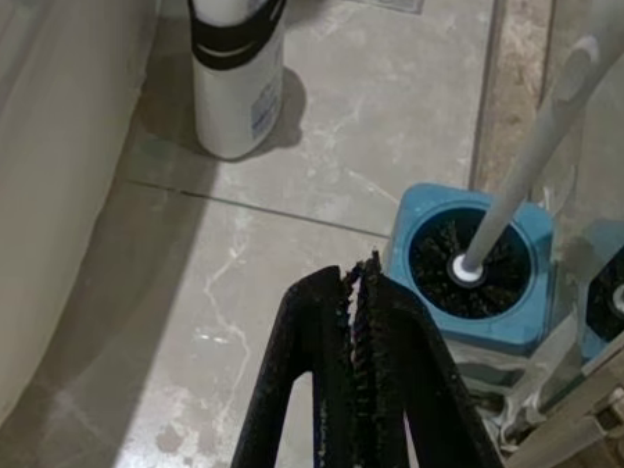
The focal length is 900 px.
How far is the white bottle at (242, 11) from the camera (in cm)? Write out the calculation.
Real size ≈ 6.7 cm
Endpoints: (188, 9), (283, 13)
Size in the image = √((283 - 188)² + (13 - 9)²) = 95 px
Distance = focal length · real size / size in the image = 900 · 6.7 / 95 = 63.5 cm
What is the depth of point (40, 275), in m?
0.66
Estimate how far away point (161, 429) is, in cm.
69.9
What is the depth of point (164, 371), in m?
0.71
